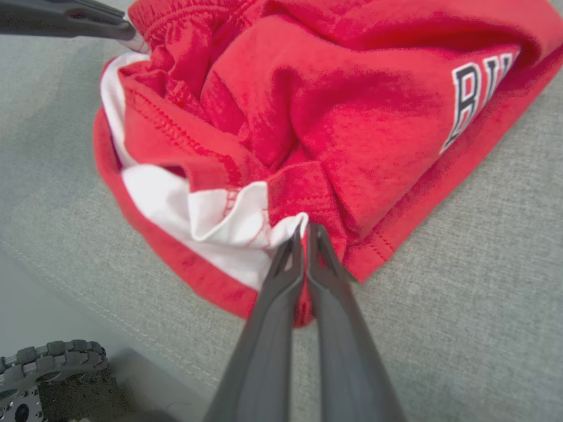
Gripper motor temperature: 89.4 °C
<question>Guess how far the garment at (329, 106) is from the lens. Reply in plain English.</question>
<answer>The camera sees the garment at (329, 106) at a depth of 9.7 cm.</answer>
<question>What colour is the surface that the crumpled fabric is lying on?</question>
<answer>Grey</answer>
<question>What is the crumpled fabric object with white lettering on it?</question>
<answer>It is a piece of clothing.</answer>
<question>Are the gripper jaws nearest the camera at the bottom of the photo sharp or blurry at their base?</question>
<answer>Blurry</answer>
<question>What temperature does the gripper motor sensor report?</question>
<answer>89.4 °C</answer>
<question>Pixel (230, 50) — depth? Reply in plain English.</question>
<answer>From where the picture was taken, pixel (230, 50) is about 12.1 cm away.</answer>
